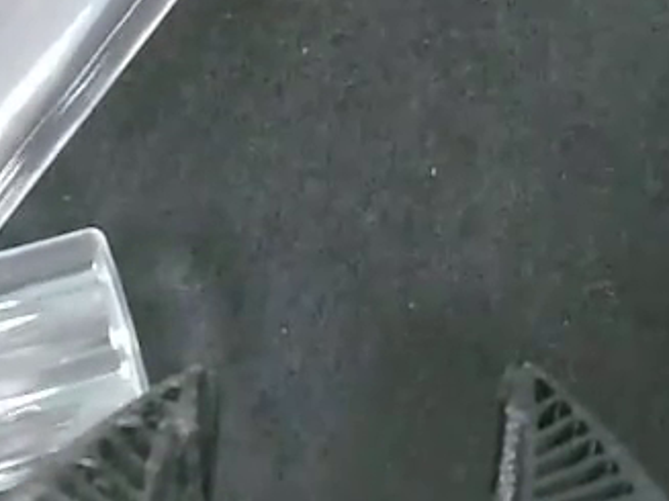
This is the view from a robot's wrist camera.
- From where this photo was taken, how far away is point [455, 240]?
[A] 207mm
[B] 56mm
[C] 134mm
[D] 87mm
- [A] 207mm
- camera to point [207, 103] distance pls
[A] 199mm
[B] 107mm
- [A] 199mm
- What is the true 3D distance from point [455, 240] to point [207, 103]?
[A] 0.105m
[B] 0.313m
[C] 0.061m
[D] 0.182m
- [C] 0.061m
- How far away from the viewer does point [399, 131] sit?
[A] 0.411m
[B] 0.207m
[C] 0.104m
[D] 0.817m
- [B] 0.207m
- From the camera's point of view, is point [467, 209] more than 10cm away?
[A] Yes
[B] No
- [A] Yes
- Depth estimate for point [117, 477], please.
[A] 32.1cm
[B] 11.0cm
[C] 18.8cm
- [B] 11.0cm
